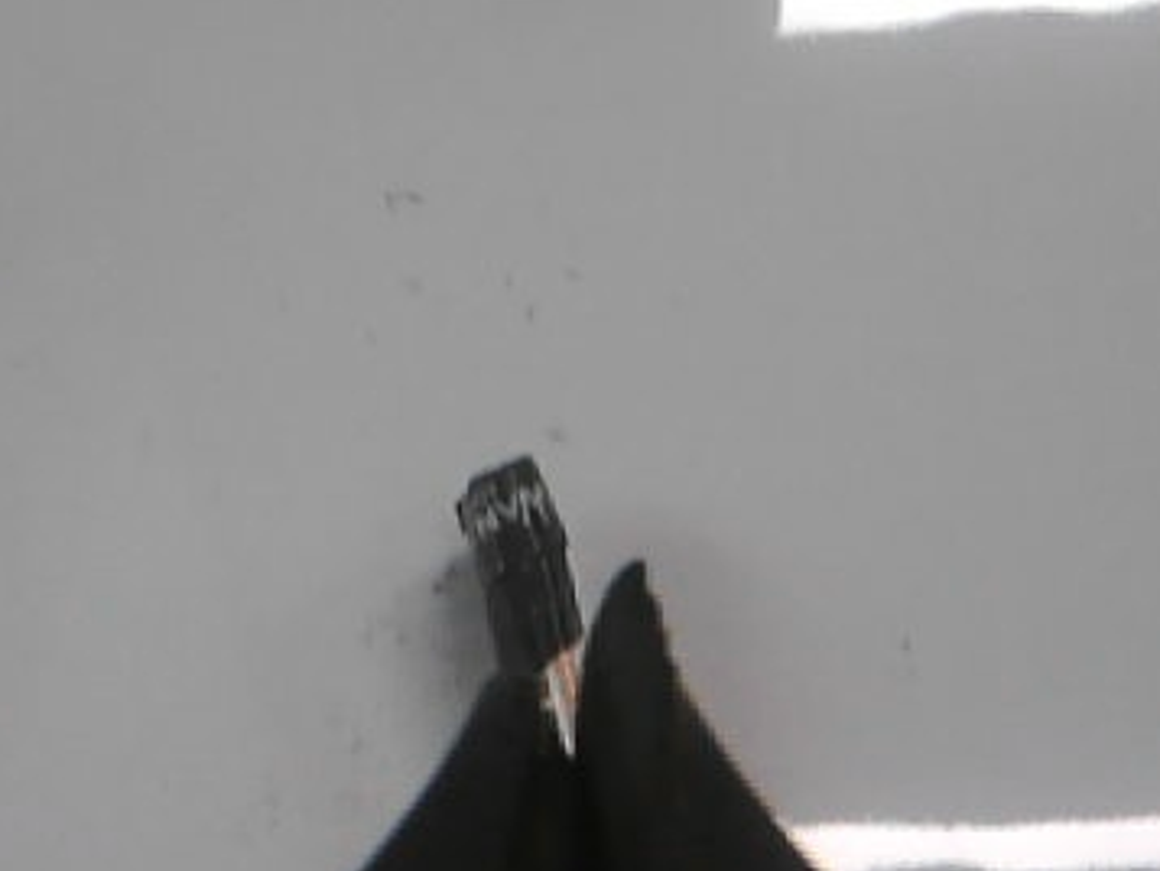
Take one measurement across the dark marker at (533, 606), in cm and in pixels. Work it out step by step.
Actual size ≈ 1.9 cm
Endpoints: (493, 618), (574, 595)
Size in pixels = √((574 − 493)² + (618 − 595)²) = 84 px
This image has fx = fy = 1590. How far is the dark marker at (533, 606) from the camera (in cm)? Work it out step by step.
Depth = focal length × actual size ÷ size in pixels = 1590 × 1.9 ÷ 84 = 36.0 cm
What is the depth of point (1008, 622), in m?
0.35
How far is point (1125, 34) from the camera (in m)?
0.39
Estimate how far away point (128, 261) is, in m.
0.38
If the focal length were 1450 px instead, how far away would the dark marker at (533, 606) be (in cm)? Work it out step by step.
Depth = focal length × actual size ÷ size in pixels = 1450 × 1.9 ÷ 84 = 32.8 cm
